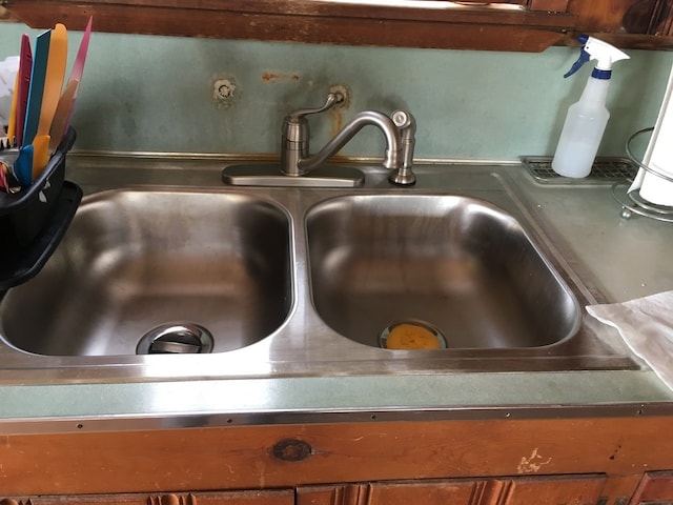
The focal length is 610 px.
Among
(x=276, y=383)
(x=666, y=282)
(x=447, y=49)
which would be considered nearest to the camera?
(x=276, y=383)

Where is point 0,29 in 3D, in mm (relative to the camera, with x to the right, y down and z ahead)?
(-587, -389, 1059)

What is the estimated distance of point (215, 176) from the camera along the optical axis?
1.17 meters

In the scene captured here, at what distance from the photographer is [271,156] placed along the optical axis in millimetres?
1227

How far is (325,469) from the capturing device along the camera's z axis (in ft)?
2.51

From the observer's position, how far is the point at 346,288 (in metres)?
1.17

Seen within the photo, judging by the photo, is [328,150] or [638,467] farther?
[328,150]

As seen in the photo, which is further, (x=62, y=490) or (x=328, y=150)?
(x=328, y=150)

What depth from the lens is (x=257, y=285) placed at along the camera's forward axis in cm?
113

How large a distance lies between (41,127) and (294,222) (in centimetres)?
42

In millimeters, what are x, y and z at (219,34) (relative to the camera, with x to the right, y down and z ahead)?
(-210, -391, 1085)

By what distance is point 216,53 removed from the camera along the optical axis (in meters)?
1.12

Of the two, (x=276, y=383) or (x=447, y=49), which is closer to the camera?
(x=276, y=383)

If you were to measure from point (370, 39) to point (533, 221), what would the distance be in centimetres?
45

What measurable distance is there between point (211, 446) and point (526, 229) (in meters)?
0.67

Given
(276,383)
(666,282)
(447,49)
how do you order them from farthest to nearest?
(447,49)
(666,282)
(276,383)

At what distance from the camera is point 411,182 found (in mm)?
1196

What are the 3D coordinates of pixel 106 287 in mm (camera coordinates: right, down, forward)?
(-415, 64, 1095)

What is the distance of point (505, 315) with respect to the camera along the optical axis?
1.09 meters

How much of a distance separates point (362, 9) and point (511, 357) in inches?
25.8

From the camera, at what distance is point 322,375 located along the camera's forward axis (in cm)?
75

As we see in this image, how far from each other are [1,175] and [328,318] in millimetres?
561

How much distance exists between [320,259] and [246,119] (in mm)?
313
